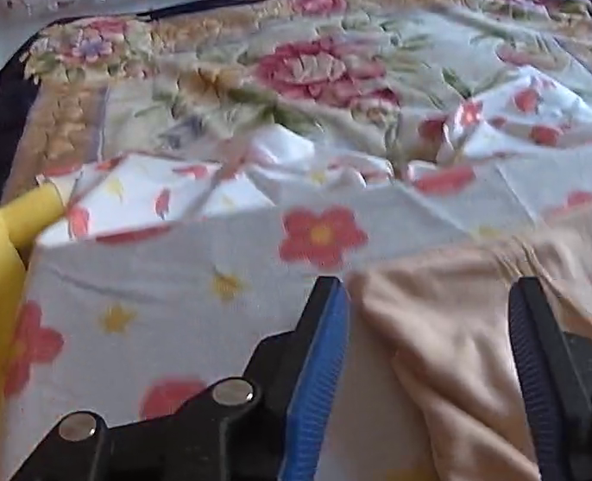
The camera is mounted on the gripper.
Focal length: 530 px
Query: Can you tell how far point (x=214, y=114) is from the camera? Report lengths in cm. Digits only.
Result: 86.8
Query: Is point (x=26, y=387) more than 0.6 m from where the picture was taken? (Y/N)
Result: N.
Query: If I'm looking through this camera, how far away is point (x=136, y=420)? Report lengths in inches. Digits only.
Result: 9.6
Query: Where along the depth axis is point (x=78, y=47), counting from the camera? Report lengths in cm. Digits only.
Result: 104.6
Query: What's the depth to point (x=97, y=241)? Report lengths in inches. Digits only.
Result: 13.1
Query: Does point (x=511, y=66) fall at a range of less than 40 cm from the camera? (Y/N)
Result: N.
